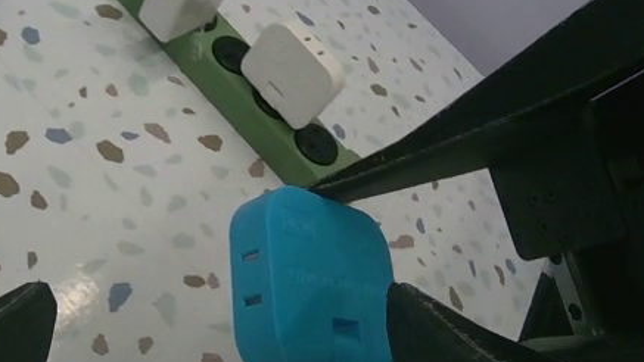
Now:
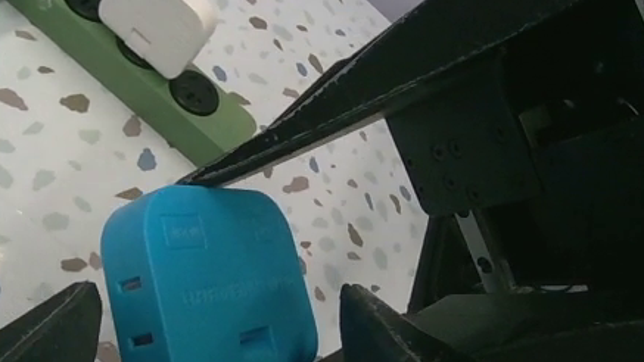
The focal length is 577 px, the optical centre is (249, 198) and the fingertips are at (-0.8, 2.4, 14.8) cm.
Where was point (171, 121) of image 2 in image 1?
[292, 167]
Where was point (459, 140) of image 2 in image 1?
[552, 186]
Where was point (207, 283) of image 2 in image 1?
[312, 269]
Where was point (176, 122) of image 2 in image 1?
[296, 168]
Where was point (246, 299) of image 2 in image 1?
[343, 293]
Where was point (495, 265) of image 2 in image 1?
[585, 312]
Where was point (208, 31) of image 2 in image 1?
[336, 89]
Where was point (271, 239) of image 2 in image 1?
[371, 253]
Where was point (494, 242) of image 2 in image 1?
[584, 286]
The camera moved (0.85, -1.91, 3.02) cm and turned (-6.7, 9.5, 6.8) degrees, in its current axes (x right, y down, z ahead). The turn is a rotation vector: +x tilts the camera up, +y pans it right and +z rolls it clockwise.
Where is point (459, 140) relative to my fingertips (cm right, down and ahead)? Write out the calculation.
Match in image 1: (552, 186)
Lens distortion: small
Corrected for the turn = (552, 186) rotated by (6.7, -9.5, -6.8) degrees = (435, 93)
Disparity in y = 93 - 140 = -47 px
Pixels from centre = 93 - 198 = -105 px
Depth = (focal length * move down - pixels from centre * move ahead) / disparity = (577 * (-1.91) - (-105) * 3.02) / (-47) = (-1102.07 - (-317.1)) / (-47) = -784.97 / (-47) = 16.7 cm
Right of the camera = (x - centre x) * depth / focal length = (459 - 249) * 16.7 / 577 = 6.1 cm
Down from the camera = (y - centre y) * depth / focal length = (140 - 198) * 16.7 / 577 = -1.7 cm
From the fingertips = (right, down, depth) - fingertips = (6.1, -1.7, 16.7) - (-0.8, 2.4, 14.8) = (6.9, -4.1, 1.9) cm
Between the fingers? no
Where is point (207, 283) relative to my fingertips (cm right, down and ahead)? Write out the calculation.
Match in image 1: (312, 269)
Lens distortion: small
Corrected for the turn = (312, 269) rotated by (6.7, -9.5, -6.8) degrees = (220, 199)
Disparity in y = 199 - 283 = -84 px
Pixels from centre = 199 - 198 = 1 px
Depth = (focal length * move down - pixels from centre * move ahead) / disparity = (577 * (-1.91) - 1 * 3.02) / (-84) = (-1102.07 - 3.02) / (-84) = -1105.09 / (-84) = 13.2 cm
Right of the camera = (x - centre x) * depth / focal length = (207 - 249) * 13.2 / 577 = -1.0 cm
Down from the camera = (y - centre y) * depth / focal length = (283 - 198) * 13.2 / 577 = 1.9 cm
From the fingertips = (right, down, depth) - fingertips = (-1.0, 1.9, 13.2) - (-0.8, 2.4, 14.8) = (-0.2, -0.5, -1.6) cm
Between the fingers? maybe
